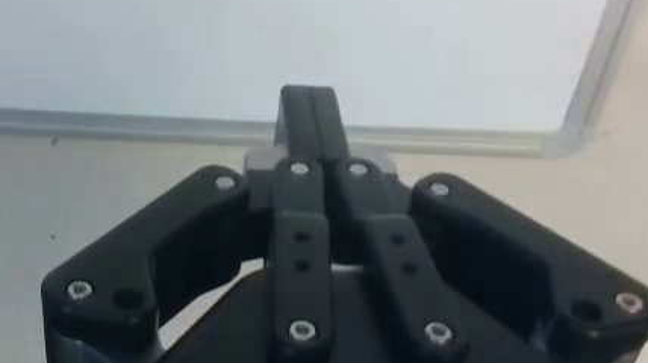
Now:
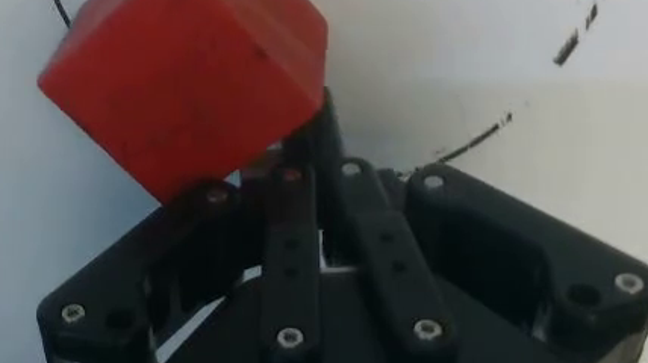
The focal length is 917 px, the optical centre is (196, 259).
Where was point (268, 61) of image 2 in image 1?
out of view
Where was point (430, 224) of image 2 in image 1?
moved
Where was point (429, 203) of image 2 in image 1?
moved
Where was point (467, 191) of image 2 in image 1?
moved
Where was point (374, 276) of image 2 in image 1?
moved
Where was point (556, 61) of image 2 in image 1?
out of view
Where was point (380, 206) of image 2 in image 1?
moved
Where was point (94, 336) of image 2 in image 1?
moved
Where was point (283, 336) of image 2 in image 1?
moved
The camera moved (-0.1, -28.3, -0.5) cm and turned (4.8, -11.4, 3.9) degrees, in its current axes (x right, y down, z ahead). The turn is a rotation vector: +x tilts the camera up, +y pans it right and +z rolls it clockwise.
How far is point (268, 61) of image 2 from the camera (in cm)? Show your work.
In image 1: out of view, so can't triangulate
Depth ≈ 18.8 cm
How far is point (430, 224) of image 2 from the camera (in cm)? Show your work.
In image 1: it moved, so can't triangulate
Depth ≈ 18.8 cm
